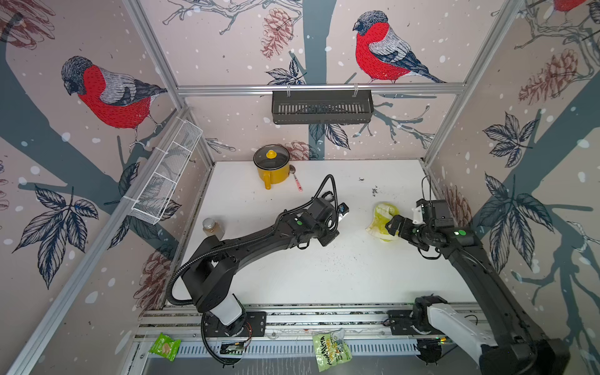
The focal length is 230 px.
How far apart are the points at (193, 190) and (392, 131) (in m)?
1.049
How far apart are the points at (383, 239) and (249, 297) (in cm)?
55.9
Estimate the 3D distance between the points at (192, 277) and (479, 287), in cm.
58.2
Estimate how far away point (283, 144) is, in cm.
120.3
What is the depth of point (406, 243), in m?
0.928
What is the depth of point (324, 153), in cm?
124.7
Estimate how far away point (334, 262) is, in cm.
88.4
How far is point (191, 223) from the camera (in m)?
1.053
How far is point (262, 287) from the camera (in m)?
0.847
